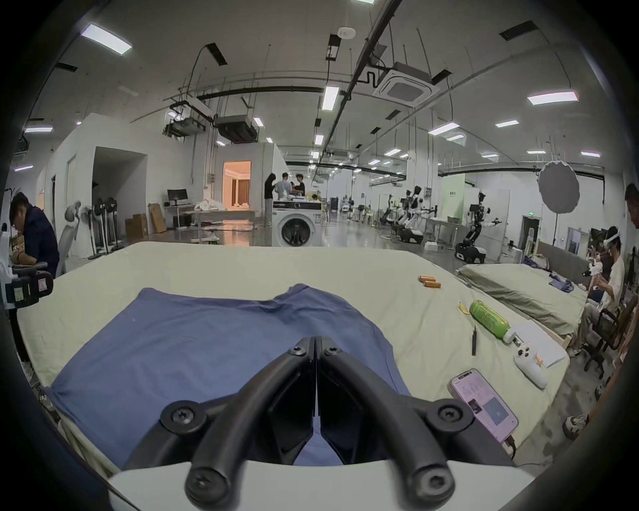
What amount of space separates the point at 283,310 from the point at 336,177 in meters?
8.136

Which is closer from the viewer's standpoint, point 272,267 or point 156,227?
point 272,267

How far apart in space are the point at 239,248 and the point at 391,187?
26.636 feet

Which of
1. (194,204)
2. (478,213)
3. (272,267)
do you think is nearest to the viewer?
(272,267)

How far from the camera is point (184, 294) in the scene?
0.480 m

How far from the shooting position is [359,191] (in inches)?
303.21

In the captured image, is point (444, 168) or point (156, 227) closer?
point (156, 227)

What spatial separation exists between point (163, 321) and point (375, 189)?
27.718 ft

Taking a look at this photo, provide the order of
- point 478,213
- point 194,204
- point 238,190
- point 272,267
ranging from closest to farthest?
point 272,267, point 478,213, point 194,204, point 238,190

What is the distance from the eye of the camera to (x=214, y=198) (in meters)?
6.426

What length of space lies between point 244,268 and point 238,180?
7515 mm

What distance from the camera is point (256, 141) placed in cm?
615.1

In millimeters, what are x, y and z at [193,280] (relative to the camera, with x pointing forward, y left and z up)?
(574, 450, -89)

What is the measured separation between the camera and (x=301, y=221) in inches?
88.67

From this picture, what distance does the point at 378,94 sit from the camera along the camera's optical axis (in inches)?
112.07

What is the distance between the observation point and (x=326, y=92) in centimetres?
316.7

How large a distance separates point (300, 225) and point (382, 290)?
1.789 metres

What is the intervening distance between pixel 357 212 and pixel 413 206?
3.296m

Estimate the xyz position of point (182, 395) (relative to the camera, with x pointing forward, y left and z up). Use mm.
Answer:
(190, 216, -220)

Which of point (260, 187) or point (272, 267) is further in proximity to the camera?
point (260, 187)

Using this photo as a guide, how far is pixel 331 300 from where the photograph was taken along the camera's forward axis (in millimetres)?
484

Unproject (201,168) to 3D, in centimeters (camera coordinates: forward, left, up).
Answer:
(541.9, 421.1, 310.3)

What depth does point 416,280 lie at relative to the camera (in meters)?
0.708
